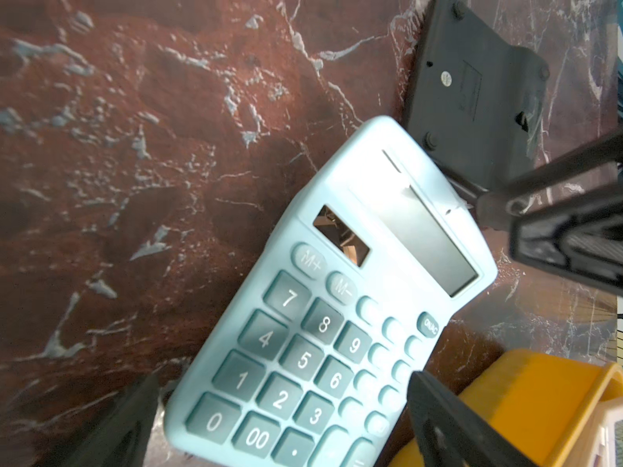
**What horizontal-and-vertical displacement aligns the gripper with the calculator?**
Right: 3mm, down: 19mm

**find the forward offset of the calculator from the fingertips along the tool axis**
Around 8mm

